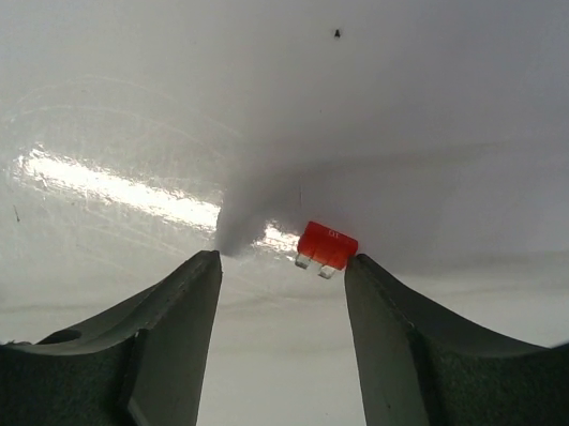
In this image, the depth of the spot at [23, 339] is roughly 0.192 m.
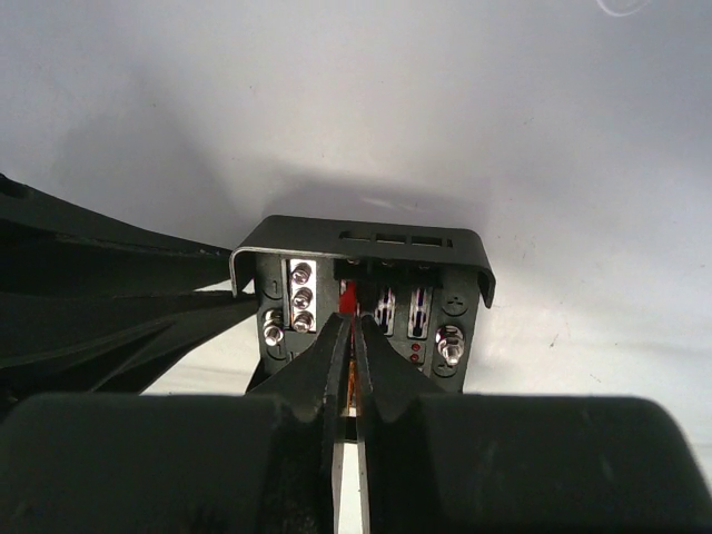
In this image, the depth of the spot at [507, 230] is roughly 0.163 m.
